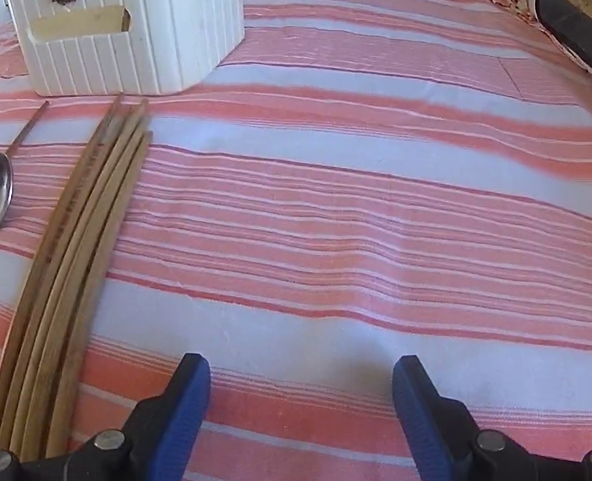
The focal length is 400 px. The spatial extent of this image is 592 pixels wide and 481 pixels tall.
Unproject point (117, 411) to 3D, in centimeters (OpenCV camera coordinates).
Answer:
(-5.8, 5.5, 11.2)

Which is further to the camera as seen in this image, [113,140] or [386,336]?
[113,140]

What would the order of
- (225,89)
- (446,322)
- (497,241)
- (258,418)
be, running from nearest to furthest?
(258,418), (446,322), (497,241), (225,89)

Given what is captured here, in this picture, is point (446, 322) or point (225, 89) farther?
point (225, 89)

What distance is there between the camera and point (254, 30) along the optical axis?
31.8 cm

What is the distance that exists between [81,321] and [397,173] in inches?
6.00

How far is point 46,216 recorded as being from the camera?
0.168 meters

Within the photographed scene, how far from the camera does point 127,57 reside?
0.731 ft

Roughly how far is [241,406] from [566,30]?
474 millimetres

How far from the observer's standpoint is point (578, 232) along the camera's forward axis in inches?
6.34

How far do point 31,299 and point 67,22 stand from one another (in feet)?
0.617

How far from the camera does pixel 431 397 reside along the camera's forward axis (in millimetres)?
91

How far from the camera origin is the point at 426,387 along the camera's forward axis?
0.315 feet

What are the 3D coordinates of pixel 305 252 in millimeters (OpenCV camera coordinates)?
(4, 5, 156)

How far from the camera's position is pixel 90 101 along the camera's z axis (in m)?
0.241

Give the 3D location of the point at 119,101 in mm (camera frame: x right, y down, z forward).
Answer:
(-115, -92, 234)

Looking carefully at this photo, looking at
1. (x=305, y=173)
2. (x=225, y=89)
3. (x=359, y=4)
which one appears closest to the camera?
(x=305, y=173)

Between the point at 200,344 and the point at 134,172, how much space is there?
100 millimetres

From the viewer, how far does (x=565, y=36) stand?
0.328m

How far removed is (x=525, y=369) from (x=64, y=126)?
0.279m

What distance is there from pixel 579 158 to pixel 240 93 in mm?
215

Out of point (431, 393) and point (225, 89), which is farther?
point (225, 89)

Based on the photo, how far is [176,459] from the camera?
3.05 inches
